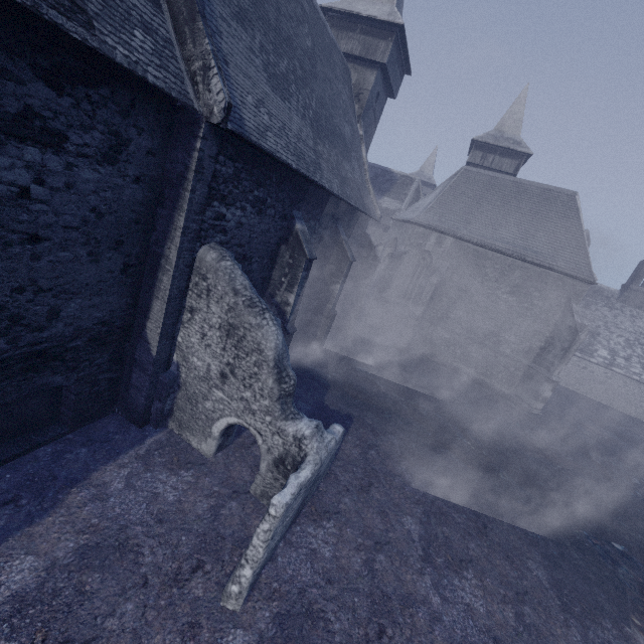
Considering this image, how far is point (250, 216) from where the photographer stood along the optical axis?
26.6 feet

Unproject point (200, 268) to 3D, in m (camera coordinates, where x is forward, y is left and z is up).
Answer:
(6.99, 2.63, 1.17)

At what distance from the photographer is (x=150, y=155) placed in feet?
19.1

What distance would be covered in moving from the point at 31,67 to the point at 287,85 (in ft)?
22.0

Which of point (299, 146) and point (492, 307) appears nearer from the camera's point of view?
point (299, 146)

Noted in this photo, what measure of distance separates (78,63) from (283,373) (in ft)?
18.9

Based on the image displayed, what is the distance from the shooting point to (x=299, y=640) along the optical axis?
503cm

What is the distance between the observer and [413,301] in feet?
69.7

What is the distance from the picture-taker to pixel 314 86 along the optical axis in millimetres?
11172

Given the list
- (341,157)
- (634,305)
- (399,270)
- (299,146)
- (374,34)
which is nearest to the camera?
(299,146)

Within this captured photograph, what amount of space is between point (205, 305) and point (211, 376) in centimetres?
162

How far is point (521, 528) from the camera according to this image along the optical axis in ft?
30.0

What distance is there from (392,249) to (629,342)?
22.4 meters

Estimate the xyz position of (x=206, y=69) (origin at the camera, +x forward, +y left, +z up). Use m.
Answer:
(5.48, 1.96, 4.29)

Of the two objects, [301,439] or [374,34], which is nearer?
[301,439]

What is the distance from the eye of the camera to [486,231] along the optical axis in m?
19.1

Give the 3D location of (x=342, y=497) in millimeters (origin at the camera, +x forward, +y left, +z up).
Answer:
(7965, -510, -4343)

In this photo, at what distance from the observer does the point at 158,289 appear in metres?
6.78

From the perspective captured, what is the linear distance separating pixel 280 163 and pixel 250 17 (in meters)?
3.30

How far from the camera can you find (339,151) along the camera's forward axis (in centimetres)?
1326

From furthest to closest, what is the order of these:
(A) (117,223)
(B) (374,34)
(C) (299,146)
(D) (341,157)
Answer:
(B) (374,34)
(D) (341,157)
(C) (299,146)
(A) (117,223)

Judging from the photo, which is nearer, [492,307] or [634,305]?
[492,307]

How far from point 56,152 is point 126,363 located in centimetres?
460
